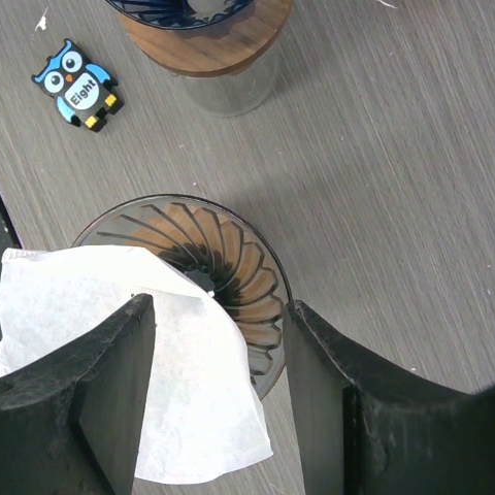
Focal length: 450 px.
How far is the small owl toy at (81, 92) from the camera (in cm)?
37.7
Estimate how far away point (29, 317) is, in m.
0.164
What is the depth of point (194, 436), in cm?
16.7
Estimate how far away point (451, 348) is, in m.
0.383
